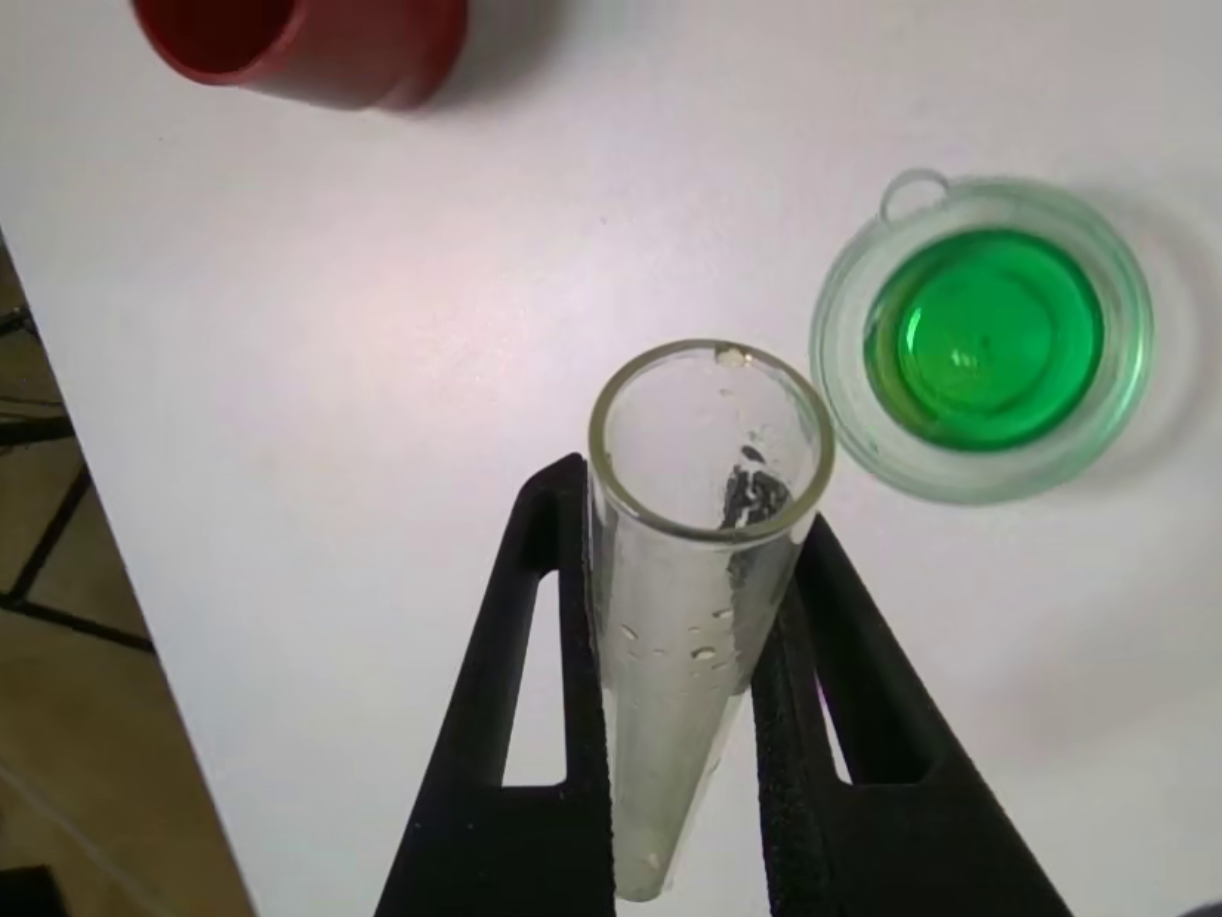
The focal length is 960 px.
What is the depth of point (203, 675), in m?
0.493
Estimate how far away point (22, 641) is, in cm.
189.1
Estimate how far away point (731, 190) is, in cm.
32.5
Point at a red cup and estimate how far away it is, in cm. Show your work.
Pixel: (339, 53)
Endpoints: (160, 55), (456, 55)
Apparent span = 456 - 160 = 296 px
Actual span ≈ 10.1 cm
Depth = focal length * actual span / apparent span = 960 * 10.1 / 296 = 32.8 cm
